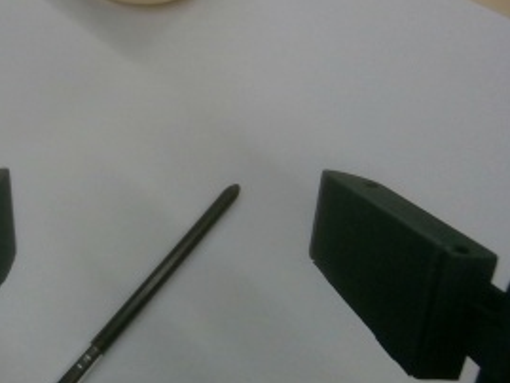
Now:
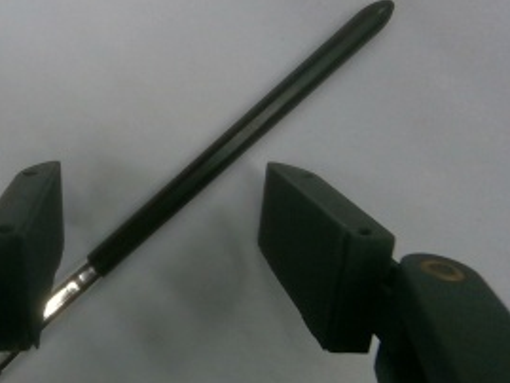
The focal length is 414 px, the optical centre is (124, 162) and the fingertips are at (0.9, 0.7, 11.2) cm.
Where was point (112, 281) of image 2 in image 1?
[115, 353]
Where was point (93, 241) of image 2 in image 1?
[100, 324]
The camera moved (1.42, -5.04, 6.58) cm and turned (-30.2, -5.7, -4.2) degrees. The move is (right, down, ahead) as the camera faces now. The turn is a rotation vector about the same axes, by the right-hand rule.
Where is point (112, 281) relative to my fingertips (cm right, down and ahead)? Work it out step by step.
In image 1: (115, 353)
Lens distortion: small
Corrected for the turn = (115, 353) rotated by (30.2, 5.7, 4.2) degrees = (151, 123)
Disparity in y = 123 - 281 = -158 px
Pixels from centre = 123 - 162 = -39 px
Depth = (focal length × move down - pixels from centre × move ahead) / disparity = (414 × (-5.04) - (-39) × 6.58) / (-158) = (-2086.56 - (-256.62)) / (-158) = -1829.94 / (-158) = 11.6 cm
Right of the camera = (x - centre x) × depth / focal length = (112 - 124) × 11.6 / 414 = -0.3 cm
Down from the camera = (y - centre y) × depth / focal length = (281 - 162) × 11.6 / 414 = 3.3 cm
Offset = (right, down, depth) - fingertips = (-0.3, 3.3, 11.6) - (0.9, 0.7, 11.2) = (-1.2, 2.6, 0.4) cm
Would closing now pinch that exact spot? no
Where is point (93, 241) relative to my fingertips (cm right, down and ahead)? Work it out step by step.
In image 1: (100, 324)
Lens distortion: small
Corrected for the turn = (100, 324) rotated by (30.2, 5.7, 4.2) degrees = (139, 97)
Disparity in y = 97 - 241 = -144 px
Pixels from centre = 97 - 162 = -65 px
Depth = (focal length × move down - pixels from centre × move ahead) / disparity = (414 × (-5.04) - (-65) × 6.58) / (-144) = (-2086.56 - (-427.7)) / (-144) = -1658.86 / (-144) = 11.5 cm
Right of the camera = (x - centre x) × depth / focal length = (93 - 124) × 11.5 / 414 = -0.9 cm
Down from the camera = (y - centre y) × depth / focal length = (241 - 162) × 11.5 / 414 = 2.2 cm
Offset = (right, down, depth) - fingertips = (-0.9, 2.2, 11.5) - (0.9, 0.7, 11.2) = (-1.8, 1.5, 0.3) cm
Would closing now pinch that exact spot? maybe
